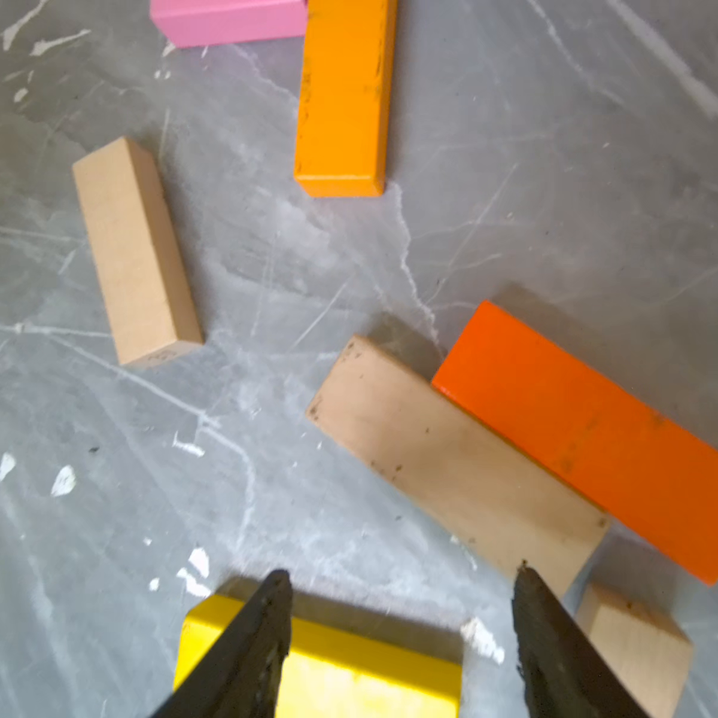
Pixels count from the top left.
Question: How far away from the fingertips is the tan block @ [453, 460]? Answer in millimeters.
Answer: The gap is 38 mm.

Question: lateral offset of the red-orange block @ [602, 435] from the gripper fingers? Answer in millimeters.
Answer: I'd say 57 mm to the right.

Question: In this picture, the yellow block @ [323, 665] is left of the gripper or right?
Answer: Looks like left.

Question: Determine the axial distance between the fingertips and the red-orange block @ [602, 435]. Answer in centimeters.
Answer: 3.1 cm more.

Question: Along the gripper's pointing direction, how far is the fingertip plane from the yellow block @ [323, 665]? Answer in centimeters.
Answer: Roughly 0.7 cm ahead of the tips.

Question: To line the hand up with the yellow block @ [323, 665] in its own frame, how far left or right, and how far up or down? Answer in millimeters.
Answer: Move 22 mm to the left and 41 mm down.

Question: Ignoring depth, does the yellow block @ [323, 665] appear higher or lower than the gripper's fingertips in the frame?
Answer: The yellow block @ [323, 665] is lower in the frame.

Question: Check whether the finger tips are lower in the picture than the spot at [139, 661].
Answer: No.

